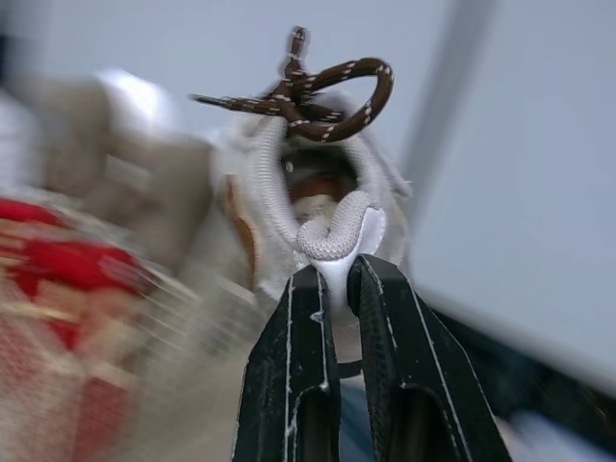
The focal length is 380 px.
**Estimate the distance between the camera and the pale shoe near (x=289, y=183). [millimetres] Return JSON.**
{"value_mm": 132}

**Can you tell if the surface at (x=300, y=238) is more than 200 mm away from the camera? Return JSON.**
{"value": false}

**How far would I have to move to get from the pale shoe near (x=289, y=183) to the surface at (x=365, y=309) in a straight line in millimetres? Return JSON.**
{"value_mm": 60}

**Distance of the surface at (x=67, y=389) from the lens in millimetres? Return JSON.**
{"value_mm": 221}

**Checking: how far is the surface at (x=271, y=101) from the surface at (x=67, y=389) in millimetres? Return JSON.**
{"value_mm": 209}

